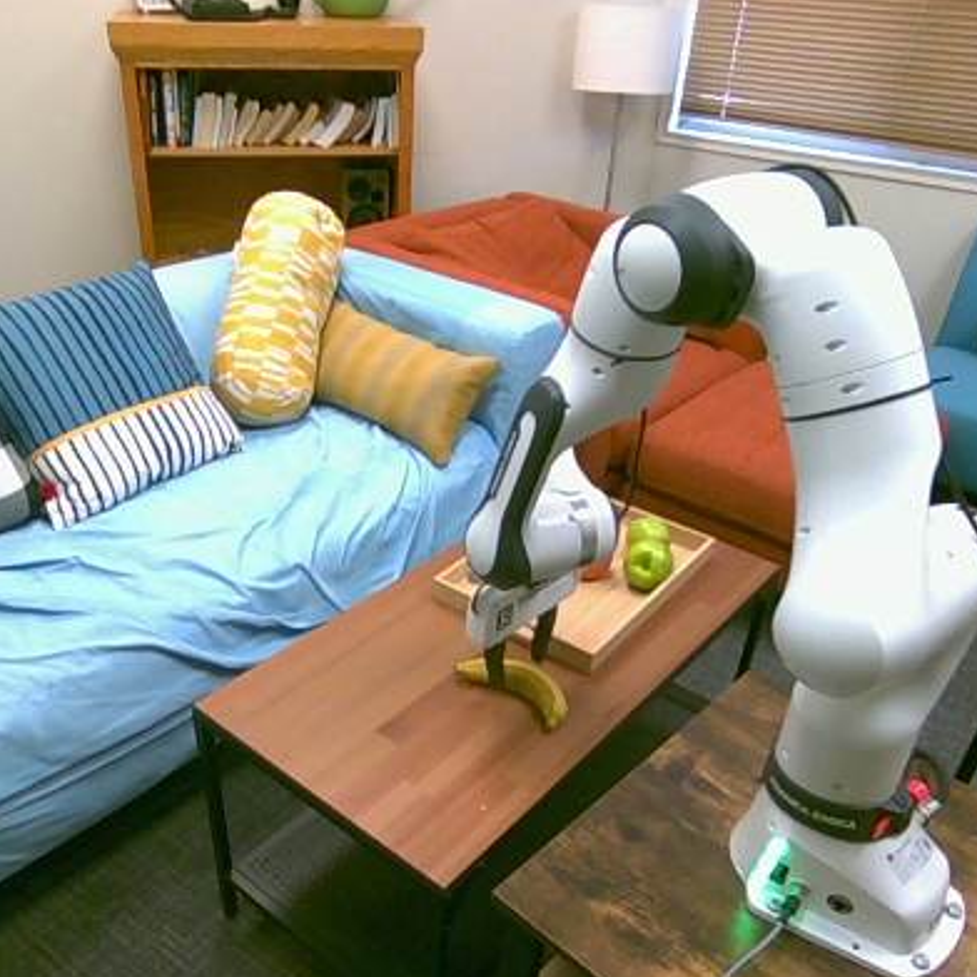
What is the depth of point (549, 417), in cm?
98.5
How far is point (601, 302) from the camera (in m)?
0.928
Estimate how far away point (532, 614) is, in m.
1.295
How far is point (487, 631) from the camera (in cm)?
123.3
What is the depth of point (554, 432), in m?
0.987
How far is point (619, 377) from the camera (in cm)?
95.5
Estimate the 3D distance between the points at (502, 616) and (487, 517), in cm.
19.3
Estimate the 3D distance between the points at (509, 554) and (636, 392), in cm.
21.8
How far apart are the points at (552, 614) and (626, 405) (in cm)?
42.8
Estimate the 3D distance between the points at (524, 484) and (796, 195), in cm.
36.2
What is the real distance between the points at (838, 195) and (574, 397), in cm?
28.1
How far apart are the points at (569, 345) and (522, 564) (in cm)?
23.7
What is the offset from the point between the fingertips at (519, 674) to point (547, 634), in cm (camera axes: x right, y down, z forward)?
3.7, -5.6, -0.8
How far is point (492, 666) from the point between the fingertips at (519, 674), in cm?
6.7
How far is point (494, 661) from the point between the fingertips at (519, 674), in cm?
7.6
